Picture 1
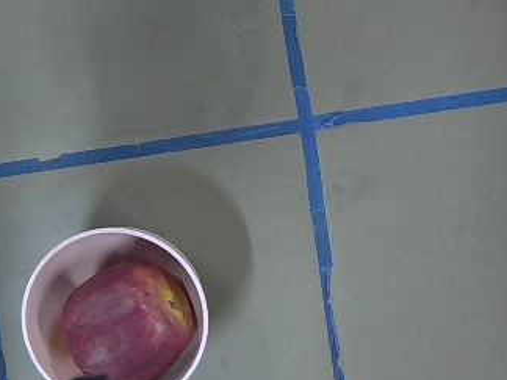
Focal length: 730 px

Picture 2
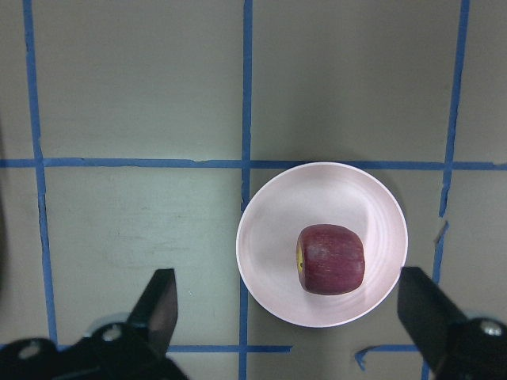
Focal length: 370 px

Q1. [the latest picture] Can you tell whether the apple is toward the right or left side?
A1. Right

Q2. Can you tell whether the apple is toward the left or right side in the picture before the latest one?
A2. Left

